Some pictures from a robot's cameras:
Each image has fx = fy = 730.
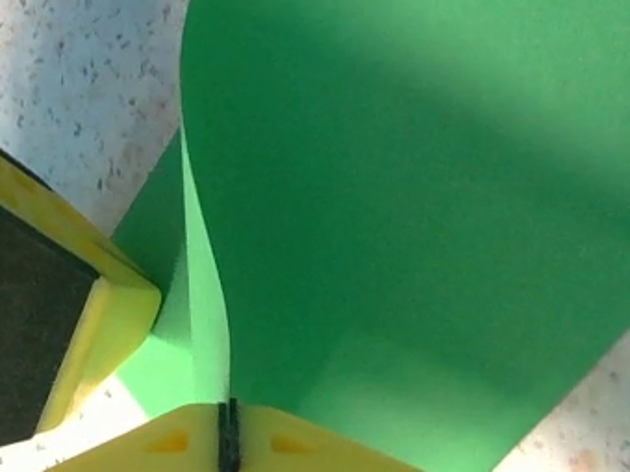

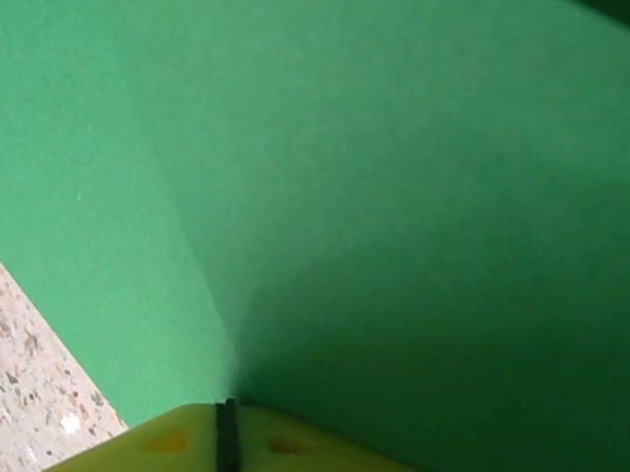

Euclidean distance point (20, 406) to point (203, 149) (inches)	3.4
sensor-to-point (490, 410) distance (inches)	2.7
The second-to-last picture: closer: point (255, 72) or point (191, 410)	point (191, 410)
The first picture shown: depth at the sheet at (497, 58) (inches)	5.3
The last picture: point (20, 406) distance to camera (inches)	5.5
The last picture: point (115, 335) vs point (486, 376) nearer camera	point (486, 376)
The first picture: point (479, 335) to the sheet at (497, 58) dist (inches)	2.0
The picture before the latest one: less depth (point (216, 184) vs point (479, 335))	point (479, 335)
